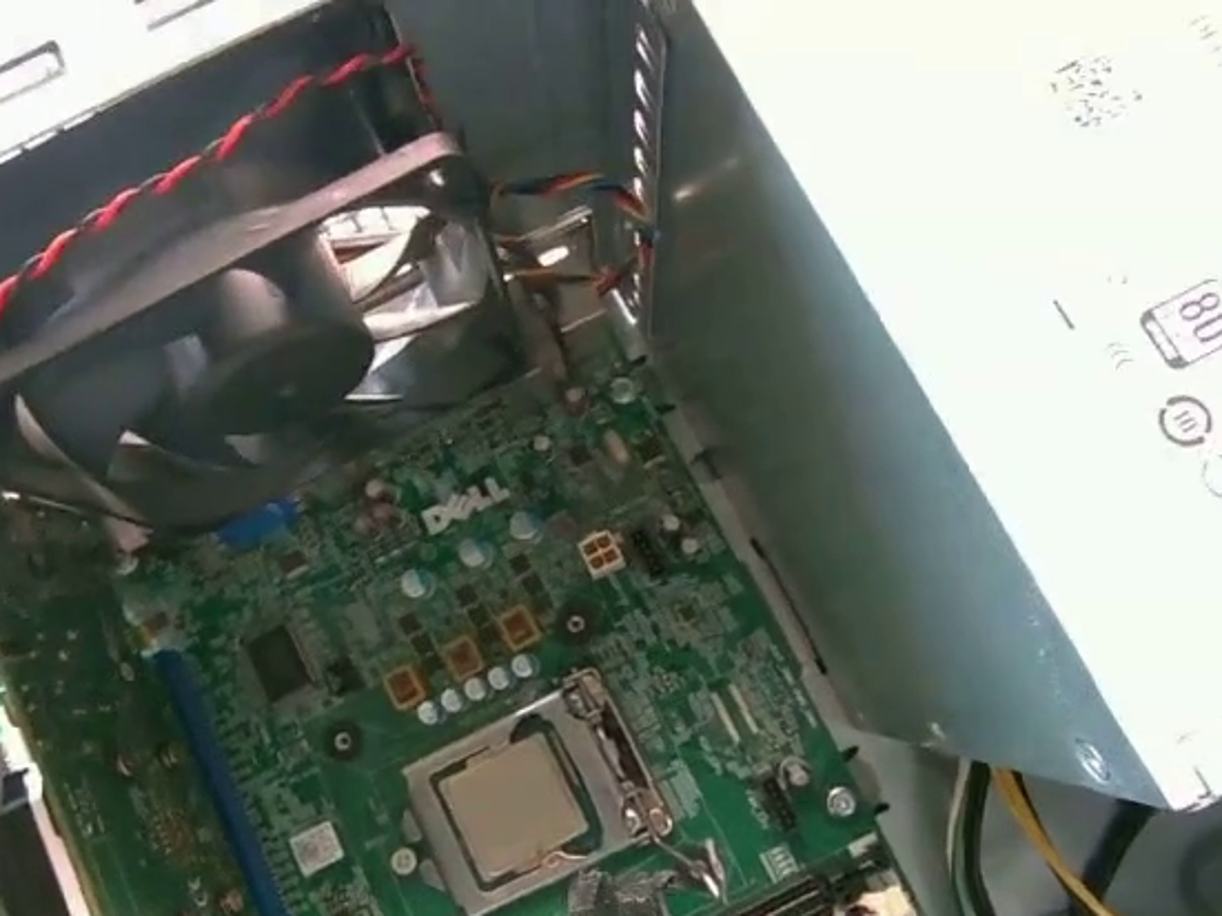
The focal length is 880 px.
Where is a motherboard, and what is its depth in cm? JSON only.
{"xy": [342, 730], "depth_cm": 25.3}
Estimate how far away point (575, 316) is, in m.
0.238
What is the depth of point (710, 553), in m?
0.254
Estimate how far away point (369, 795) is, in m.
0.250
